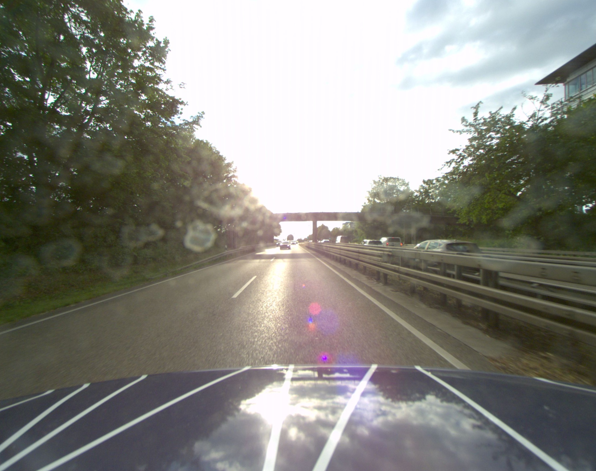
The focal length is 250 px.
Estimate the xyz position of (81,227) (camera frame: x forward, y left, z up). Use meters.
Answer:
(12.92, 11.68, 0.41)

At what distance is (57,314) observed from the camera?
583 centimetres

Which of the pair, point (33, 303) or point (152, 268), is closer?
point (33, 303)

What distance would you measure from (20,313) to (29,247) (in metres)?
5.83

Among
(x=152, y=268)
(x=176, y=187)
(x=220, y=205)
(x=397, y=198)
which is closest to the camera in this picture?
(x=152, y=268)

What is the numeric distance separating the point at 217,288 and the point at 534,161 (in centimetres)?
1906

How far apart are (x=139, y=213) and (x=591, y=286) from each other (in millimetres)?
20598

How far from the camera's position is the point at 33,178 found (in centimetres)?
1038

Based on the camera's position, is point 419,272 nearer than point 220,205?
Yes

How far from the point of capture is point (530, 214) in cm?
1660

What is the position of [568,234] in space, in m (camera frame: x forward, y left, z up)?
(18.23, -19.49, 0.07)

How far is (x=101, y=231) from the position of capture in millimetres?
13339

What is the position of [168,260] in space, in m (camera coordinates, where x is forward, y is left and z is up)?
(18.71, 10.04, -1.93)

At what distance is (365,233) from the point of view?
220 feet

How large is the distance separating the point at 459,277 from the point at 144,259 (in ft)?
56.6

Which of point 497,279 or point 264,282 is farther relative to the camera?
point 264,282

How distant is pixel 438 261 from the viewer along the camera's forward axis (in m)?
5.21

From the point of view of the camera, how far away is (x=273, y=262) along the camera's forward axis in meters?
17.5

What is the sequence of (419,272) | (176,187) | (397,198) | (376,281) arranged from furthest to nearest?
1. (397,198)
2. (176,187)
3. (376,281)
4. (419,272)

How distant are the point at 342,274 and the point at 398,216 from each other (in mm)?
30796

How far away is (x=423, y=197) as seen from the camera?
46.2 metres

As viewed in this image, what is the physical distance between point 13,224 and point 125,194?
7187 mm

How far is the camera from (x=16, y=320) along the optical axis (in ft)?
17.4
